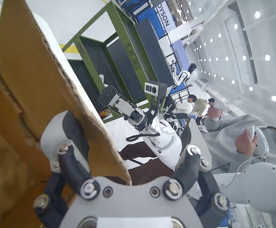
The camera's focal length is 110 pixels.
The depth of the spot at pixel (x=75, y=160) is 7.0 cm.
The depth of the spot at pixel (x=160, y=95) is 31.2 cm.
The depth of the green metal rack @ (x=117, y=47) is 107.4 cm.
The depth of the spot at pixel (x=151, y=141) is 41.1 cm.
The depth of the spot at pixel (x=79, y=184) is 6.0 cm.
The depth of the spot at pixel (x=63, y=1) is 136.8 cm.
